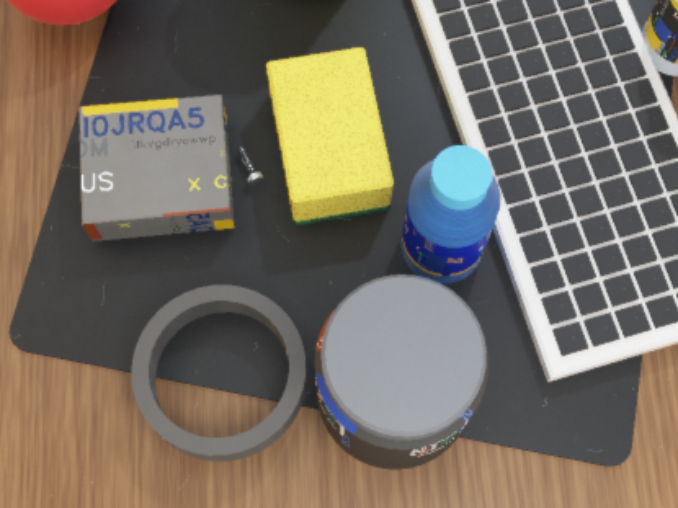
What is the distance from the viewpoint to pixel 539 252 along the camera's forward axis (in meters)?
0.63

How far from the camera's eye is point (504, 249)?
63.9 centimetres

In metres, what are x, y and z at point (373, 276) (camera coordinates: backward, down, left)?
(-0.645, 0.013, -0.020)

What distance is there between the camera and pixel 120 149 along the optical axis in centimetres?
63.7

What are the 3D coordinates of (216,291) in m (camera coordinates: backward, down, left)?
(-0.617, 0.021, 0.068)

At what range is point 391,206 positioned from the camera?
2.162 ft

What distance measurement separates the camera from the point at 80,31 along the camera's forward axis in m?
0.70

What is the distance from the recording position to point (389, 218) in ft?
2.15

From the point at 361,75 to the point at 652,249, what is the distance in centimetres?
19.7

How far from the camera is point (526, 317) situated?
63.0cm

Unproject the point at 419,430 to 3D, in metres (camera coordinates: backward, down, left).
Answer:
(-0.518, 0.083, -0.038)

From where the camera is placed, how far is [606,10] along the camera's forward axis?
0.68 meters

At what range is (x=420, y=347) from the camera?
0.53 m

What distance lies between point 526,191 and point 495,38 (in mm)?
103
